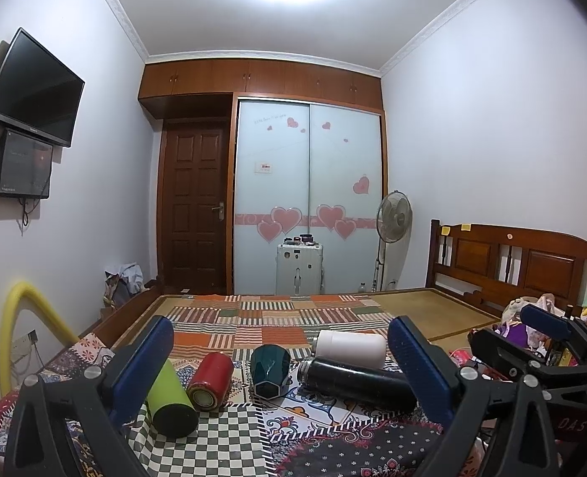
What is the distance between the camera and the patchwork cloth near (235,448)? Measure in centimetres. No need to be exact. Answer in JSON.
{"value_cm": 25}

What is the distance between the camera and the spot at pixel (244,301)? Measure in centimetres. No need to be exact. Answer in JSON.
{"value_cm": 144}

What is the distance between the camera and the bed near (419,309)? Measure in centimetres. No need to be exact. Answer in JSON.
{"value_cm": 132}

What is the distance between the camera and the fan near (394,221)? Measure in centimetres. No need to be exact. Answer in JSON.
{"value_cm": 197}

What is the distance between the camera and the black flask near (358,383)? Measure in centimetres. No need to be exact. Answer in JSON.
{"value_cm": 35}

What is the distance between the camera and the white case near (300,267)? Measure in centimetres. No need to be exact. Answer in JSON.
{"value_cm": 202}

